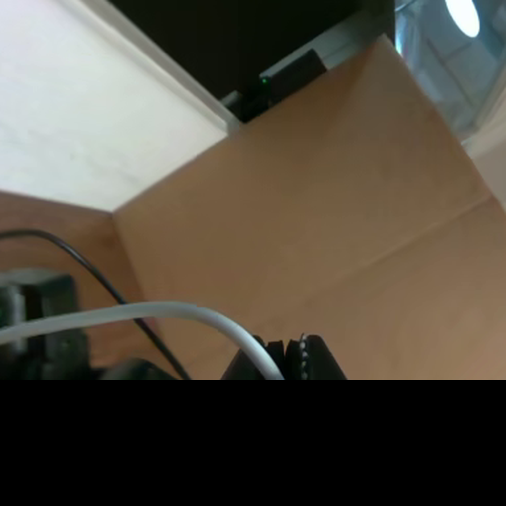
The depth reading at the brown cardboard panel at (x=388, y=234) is 855 mm.
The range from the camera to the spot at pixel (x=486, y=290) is 781 mm.
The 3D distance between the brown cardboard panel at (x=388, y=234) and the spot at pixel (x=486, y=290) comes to 213 mm.
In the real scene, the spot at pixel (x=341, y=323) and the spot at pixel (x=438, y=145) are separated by 413 mm, point to point.
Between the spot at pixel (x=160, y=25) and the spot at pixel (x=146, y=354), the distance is 645 mm.
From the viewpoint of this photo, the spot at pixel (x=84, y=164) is 845 mm away.
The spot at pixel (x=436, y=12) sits 3209 mm from the camera.
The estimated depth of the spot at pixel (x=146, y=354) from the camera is 908 mm.
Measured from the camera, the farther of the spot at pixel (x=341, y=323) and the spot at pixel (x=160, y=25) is the spot at pixel (x=341, y=323).
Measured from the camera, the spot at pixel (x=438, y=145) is 846 mm away.
